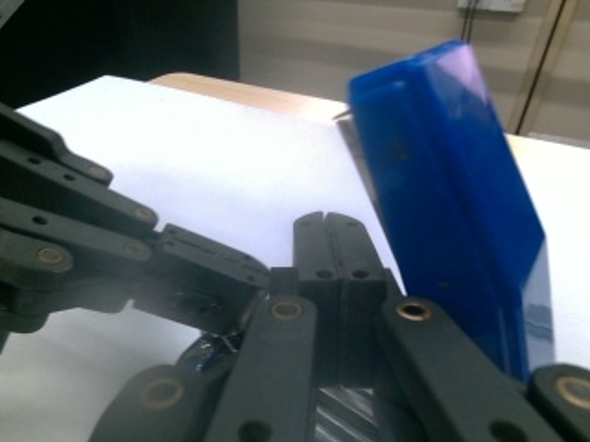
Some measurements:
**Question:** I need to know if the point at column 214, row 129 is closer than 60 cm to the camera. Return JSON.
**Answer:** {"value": true}

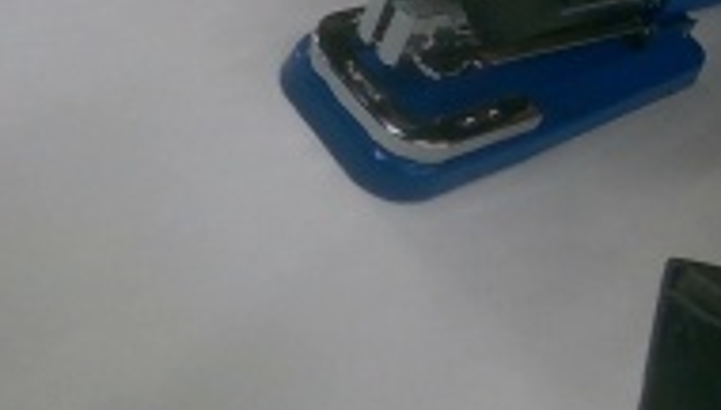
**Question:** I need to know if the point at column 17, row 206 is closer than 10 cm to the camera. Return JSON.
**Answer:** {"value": false}

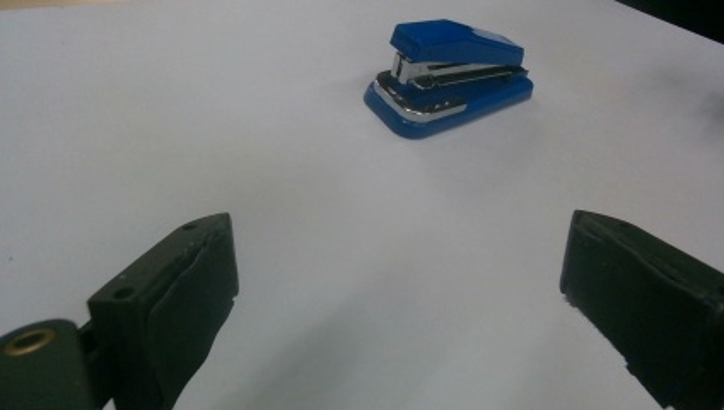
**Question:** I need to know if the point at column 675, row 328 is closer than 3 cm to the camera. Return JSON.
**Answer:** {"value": false}

